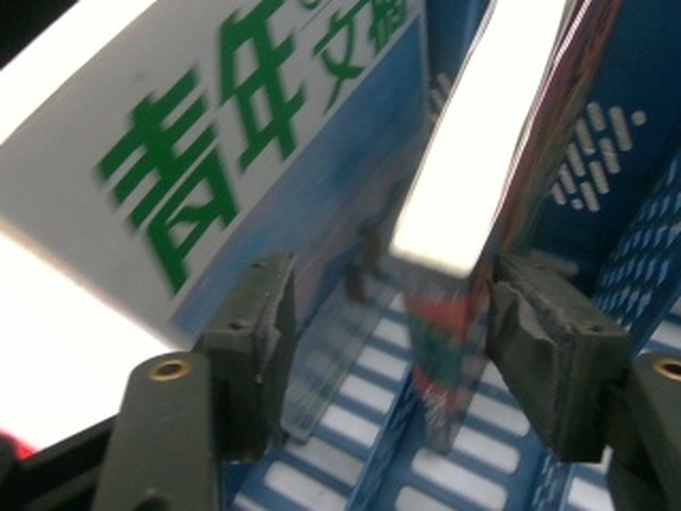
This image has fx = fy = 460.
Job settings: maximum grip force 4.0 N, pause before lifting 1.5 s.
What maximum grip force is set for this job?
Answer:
4.0 N
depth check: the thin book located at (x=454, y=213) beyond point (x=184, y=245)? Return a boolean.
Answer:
false
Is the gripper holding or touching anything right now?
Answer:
The gripper's jaws are around a book standing on its edge, and the right jaw seems to be touching it.
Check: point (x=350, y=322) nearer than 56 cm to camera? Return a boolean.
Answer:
true
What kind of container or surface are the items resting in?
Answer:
They are in a blue plastic basket with slots and holes in it.
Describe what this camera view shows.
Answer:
Two dark gripper jaws reach into a blue plastic basket with slotted sides and base. A book stands upright between the jaws, and to the left is another with large green Chinese characters on a white and blue cover. The picture is somewhat blurry, and the page edges look very bright.
